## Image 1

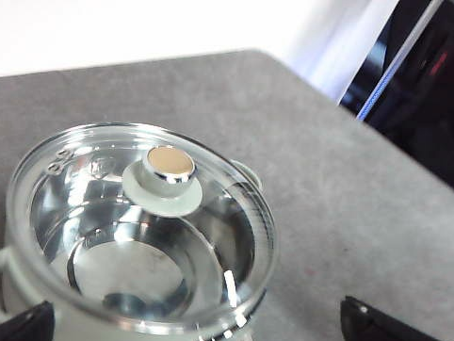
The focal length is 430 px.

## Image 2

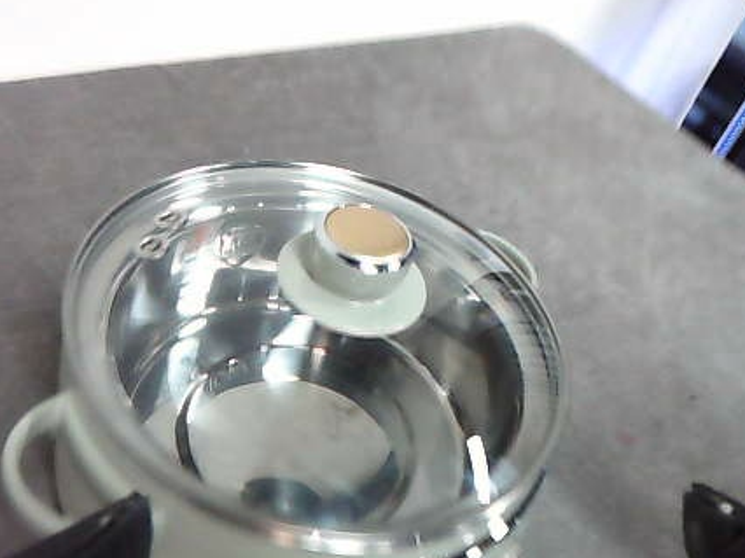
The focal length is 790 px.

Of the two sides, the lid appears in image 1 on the left.
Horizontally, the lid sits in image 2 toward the left.
